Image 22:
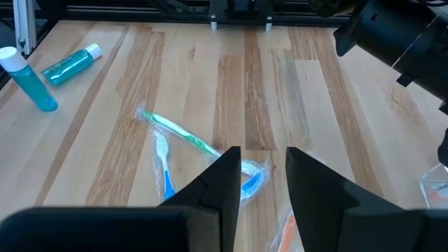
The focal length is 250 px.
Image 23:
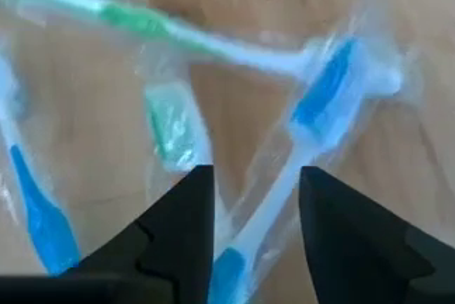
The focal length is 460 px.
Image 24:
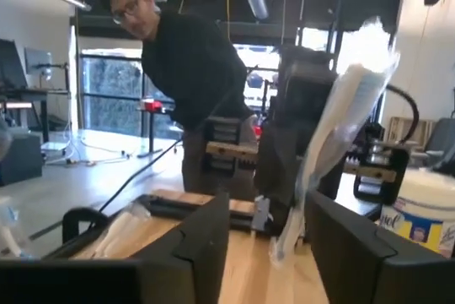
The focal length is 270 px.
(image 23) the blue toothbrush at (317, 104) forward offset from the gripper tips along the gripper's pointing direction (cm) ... 4
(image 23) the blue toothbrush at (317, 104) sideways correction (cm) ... right by 2
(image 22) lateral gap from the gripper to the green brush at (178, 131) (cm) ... left by 9
